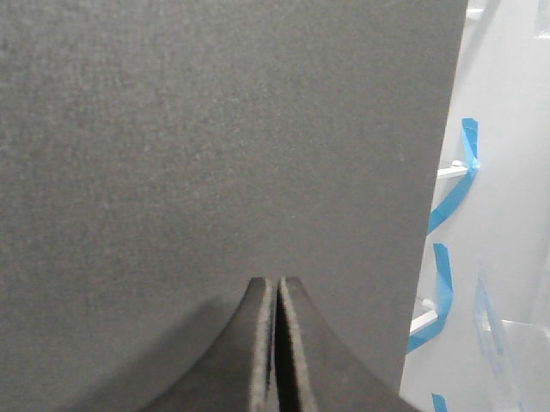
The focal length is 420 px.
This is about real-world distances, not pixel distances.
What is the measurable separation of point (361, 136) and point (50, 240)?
0.14 metres

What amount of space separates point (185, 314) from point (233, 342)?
0.231 feet

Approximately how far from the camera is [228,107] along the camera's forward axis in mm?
141

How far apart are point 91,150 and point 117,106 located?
13 millimetres

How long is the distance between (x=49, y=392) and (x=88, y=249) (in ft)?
0.14

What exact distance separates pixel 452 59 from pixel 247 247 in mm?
170

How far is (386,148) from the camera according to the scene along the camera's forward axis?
21.8cm

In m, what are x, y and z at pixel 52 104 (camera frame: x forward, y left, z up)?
(0.103, 0.054, 0.020)

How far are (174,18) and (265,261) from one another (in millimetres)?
95

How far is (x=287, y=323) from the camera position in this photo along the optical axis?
0.300 ft

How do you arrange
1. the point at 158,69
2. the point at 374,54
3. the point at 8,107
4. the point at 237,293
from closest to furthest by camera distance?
the point at 8,107 → the point at 158,69 → the point at 237,293 → the point at 374,54

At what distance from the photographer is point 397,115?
0.716 ft

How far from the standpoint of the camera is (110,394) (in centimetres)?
13.5

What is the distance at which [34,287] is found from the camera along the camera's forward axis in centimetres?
11.0

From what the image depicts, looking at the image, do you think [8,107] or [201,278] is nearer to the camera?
[8,107]

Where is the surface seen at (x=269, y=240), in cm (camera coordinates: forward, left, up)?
(17.0, 0.2, -2.1)

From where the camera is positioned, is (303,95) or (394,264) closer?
(303,95)

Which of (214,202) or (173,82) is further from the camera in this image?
(214,202)

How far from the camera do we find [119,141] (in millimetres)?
116

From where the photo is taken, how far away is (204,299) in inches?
5.96

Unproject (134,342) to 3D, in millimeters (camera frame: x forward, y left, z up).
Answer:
(136, 45, -49)

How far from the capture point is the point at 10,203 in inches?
4.02

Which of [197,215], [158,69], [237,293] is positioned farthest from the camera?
[237,293]
